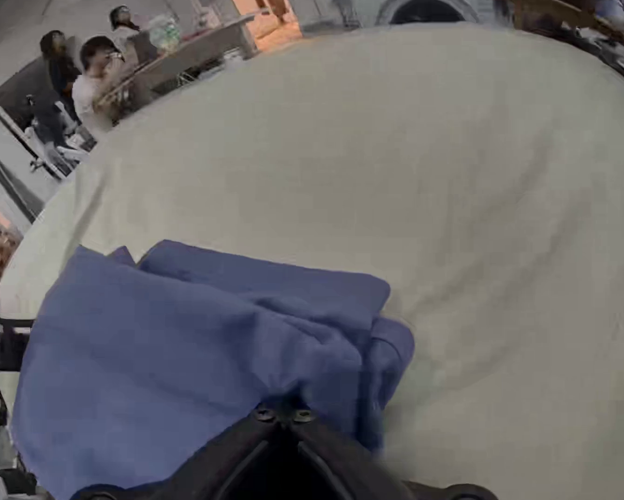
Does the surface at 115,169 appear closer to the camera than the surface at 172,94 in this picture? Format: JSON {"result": true}
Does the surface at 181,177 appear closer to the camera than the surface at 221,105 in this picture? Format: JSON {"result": true}
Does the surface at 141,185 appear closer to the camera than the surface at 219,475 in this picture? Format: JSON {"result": false}
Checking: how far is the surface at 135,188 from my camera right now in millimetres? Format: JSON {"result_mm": 303}
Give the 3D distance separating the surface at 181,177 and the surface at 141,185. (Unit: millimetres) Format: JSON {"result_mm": 90}
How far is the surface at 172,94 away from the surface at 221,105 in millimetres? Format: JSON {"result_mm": 697}
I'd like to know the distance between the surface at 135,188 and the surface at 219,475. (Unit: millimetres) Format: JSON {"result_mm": 364}
